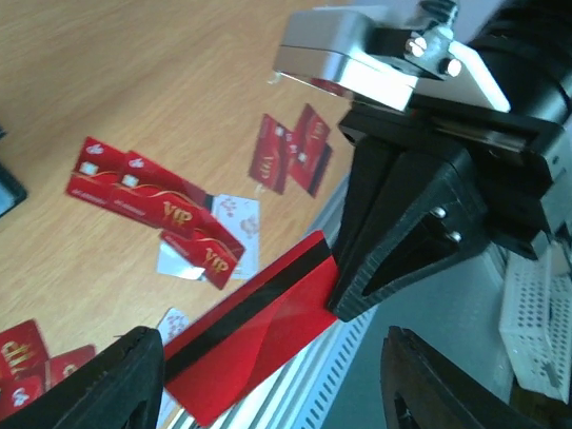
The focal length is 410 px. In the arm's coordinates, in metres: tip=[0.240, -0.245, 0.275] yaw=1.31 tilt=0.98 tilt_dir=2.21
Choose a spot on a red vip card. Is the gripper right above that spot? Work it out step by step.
Red vip card: pixel (16, 349)
Going straight down, the gripper lands at: (13, 318)
Offset right in the picture ~ 0.005 m
Offset up in the picture ~ -0.022 m
Picture right, in the arm's axes = (cos(yaw), sin(yaw)) = (cos(1.31), sin(1.31)) = (0.258, 0.966)
Picture up, in the arm's axes = (-sin(yaw), cos(yaw)) = (-0.966, 0.258)
Move = offset right * picture right + offset up * picture up = 0.005 * (0.258, 0.966) + (-0.022) * (-0.966, 0.258) = (0.023, -0.001) m
Target = tip + move = (0.240, -0.245) + (0.023, -0.001) = (0.263, -0.246) m
Distance to move = sqrt(0.023**2 + (-0.001)**2) = 0.023 m
Lined up (within 0.02 m)? 0.023 >= 0.02, so no
